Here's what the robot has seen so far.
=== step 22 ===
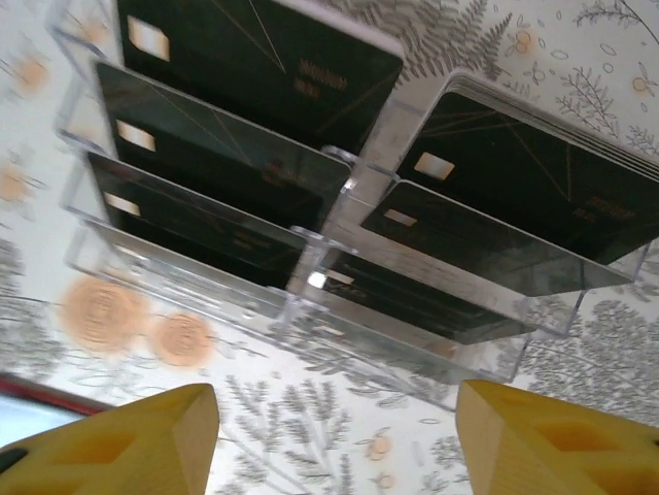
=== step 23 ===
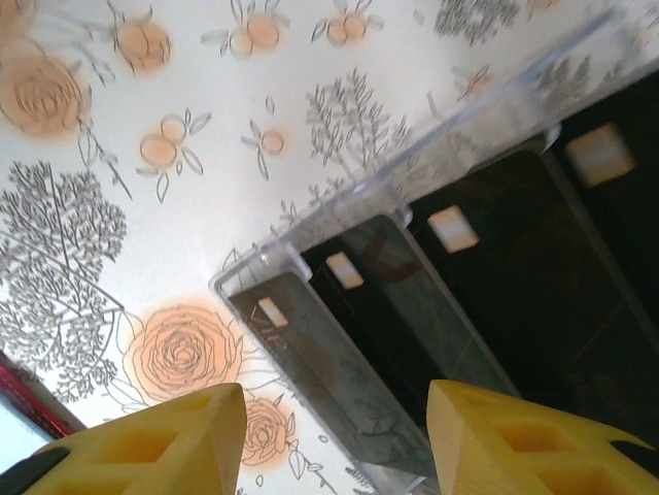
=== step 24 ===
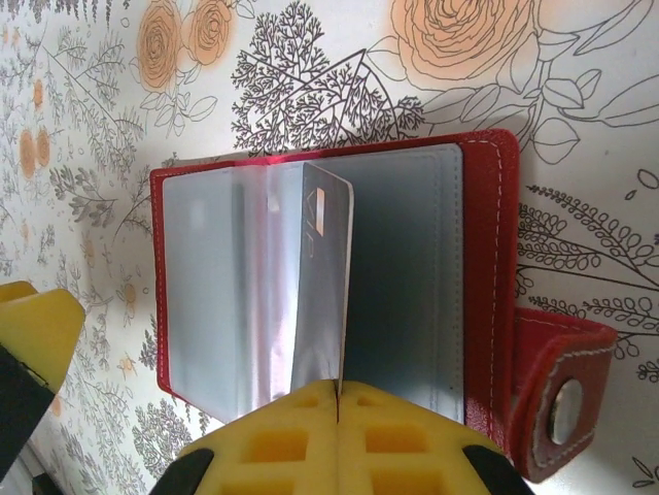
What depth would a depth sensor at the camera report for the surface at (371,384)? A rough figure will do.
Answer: 11cm
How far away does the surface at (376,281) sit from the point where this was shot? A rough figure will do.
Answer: 11cm
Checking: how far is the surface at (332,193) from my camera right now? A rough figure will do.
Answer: 10cm
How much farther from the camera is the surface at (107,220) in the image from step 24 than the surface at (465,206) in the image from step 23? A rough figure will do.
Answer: 14cm
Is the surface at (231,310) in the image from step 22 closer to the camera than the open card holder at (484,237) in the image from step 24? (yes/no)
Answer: no
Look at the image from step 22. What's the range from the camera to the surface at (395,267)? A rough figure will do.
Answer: 22cm
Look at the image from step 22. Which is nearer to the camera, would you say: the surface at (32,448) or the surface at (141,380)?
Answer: the surface at (32,448)
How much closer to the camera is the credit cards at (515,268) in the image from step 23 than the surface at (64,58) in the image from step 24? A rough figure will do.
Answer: 17cm
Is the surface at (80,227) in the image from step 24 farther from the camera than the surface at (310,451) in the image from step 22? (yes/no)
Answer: yes
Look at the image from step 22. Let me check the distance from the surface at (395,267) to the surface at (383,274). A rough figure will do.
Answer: 7cm
